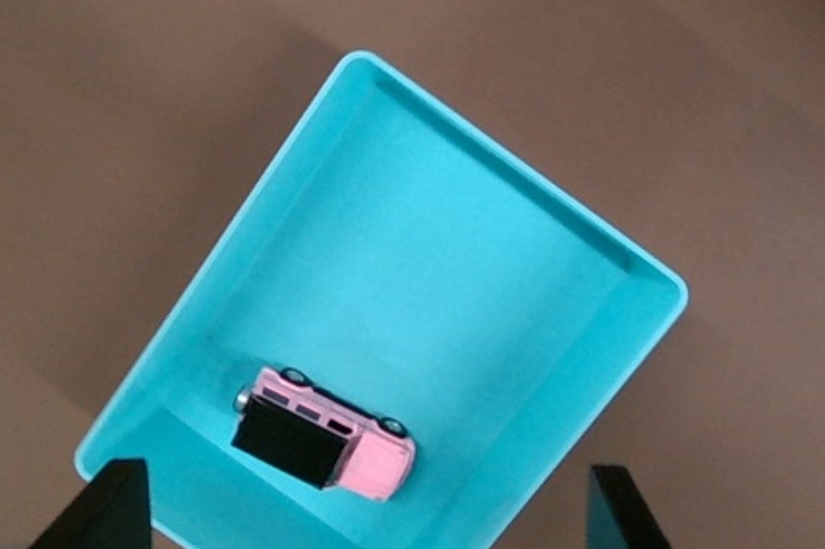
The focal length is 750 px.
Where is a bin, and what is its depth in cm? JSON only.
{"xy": [574, 381], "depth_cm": 48.6}
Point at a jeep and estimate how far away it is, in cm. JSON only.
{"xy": [329, 437], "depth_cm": 50.5}
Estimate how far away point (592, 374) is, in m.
0.468
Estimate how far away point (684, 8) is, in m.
0.502
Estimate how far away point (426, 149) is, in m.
0.525
